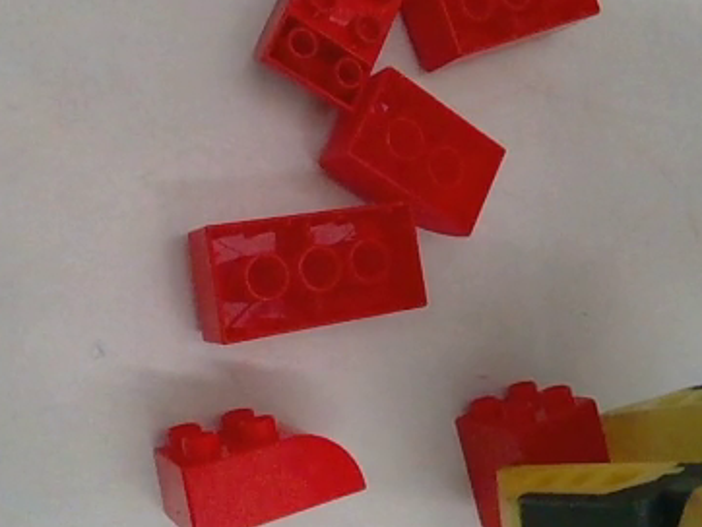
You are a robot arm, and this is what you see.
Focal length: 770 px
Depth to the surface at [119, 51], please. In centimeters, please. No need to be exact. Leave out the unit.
21
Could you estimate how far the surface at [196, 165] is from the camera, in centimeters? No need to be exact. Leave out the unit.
22
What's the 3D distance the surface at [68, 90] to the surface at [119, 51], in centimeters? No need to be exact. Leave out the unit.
2
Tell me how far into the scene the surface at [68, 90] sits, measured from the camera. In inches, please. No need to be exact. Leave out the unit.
8
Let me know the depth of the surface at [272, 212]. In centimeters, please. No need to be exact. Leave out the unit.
23
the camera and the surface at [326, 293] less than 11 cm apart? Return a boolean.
false
